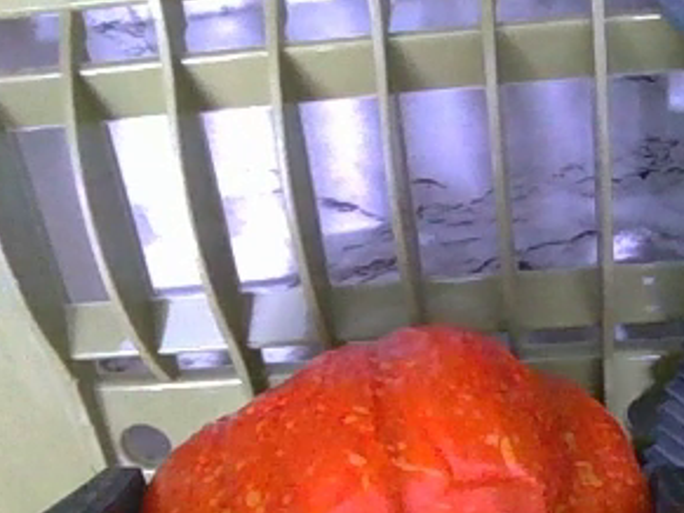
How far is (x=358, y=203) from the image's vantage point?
16.9 cm

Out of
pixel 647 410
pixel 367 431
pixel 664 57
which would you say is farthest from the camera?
pixel 647 410

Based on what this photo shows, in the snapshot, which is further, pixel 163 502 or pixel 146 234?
pixel 146 234

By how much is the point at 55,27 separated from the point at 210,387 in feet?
0.22

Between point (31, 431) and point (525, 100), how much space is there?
11.2 cm

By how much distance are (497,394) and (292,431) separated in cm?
2.5

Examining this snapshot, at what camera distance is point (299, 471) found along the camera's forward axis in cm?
11.6

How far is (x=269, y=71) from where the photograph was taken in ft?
0.52

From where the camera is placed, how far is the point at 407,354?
0.428 ft

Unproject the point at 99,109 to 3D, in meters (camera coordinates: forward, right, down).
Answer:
(0.169, -0.038, -0.023)

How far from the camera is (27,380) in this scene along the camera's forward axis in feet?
0.63

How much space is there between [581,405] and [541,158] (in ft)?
0.15

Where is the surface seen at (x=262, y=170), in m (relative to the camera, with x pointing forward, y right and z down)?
(0.169, -0.012, -0.013)

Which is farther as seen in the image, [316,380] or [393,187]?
[393,187]

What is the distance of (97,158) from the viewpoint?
0.558ft

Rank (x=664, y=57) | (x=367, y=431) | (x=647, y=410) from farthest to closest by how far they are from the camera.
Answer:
(x=647, y=410), (x=664, y=57), (x=367, y=431)

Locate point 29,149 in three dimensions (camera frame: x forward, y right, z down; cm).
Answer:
(17.3, -5.0, -1.7)

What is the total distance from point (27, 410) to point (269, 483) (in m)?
0.09

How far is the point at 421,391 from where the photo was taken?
121mm

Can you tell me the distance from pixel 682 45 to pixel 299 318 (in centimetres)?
7.7

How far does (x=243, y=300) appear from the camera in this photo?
181 millimetres

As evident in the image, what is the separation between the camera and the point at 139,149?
6.73 inches
